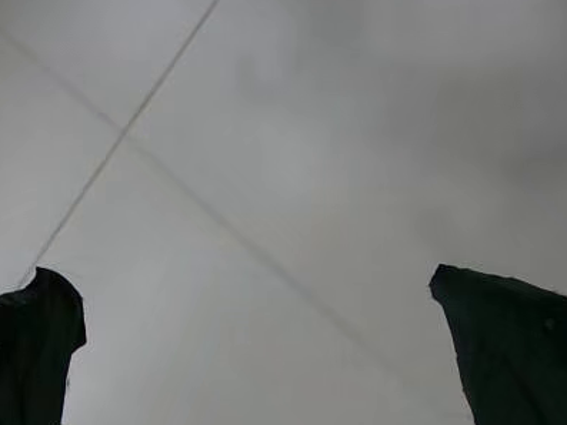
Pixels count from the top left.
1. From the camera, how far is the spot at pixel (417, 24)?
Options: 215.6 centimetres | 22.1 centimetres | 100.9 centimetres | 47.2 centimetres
47.2 centimetres
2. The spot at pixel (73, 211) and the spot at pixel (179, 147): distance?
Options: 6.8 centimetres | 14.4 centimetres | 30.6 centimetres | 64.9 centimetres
14.4 centimetres
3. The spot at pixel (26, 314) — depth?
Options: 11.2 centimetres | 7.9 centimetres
7.9 centimetres
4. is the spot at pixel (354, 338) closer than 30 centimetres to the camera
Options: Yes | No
No
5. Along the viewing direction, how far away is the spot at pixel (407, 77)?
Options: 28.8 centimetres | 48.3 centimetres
48.3 centimetres
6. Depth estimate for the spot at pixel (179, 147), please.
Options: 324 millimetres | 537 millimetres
537 millimetres
